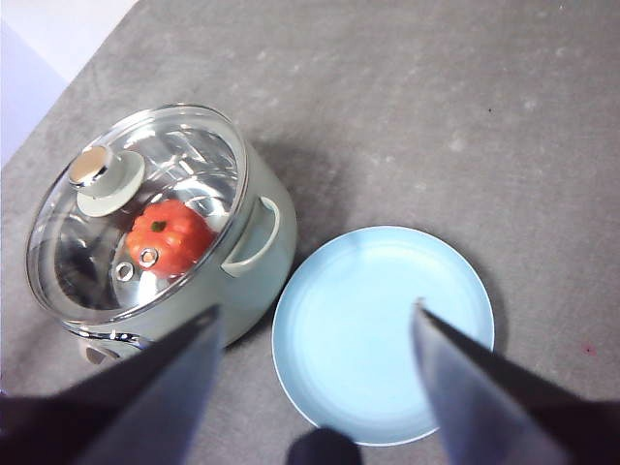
Which way must you shift to be aligned with the lid at (162, 174): left or right?
(1) left (2) right
-> (1) left
Which way must you shift to be aligned with the plate at (341, 339): left or right?
(1) right (2) left
-> (1) right
How much should the hand move up or down, in its own frame, to line up with the plate at (341, 339)?
(1) 17.5 centimetres up (2) 17.5 centimetres down
-> (2) 17.5 centimetres down
How far must the end effector move forward until its tips are level with the plate at (341, 339)?
(1) 23.5 centimetres (2) 39.0 centimetres
-> (1) 23.5 centimetres
What's the approach distance from the fingertips to the lid at (162, 174)?
(1) 23.9 centimetres (2) 57.1 centimetres (3) 36.9 centimetres
-> (3) 36.9 centimetres
